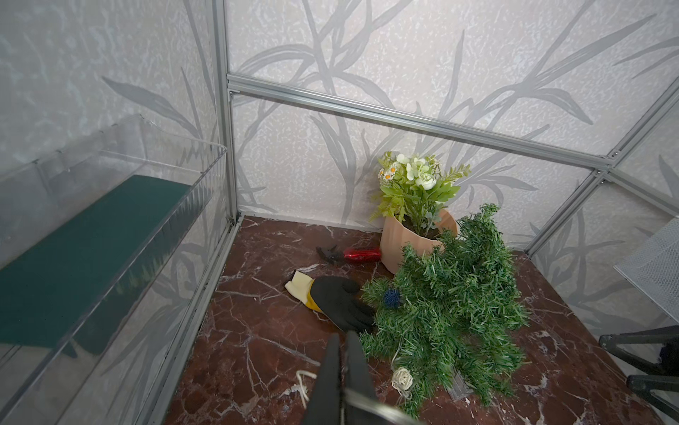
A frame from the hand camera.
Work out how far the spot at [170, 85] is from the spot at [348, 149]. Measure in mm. 454 mm
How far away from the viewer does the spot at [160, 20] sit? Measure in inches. That's 14.4 in.
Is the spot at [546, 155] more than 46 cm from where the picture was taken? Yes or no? yes
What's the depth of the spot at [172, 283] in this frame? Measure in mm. I'd estimate 507 mm.
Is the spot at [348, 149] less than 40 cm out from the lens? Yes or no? no
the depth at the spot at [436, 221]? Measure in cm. The camera is 70.5 cm from the spot at [436, 221].
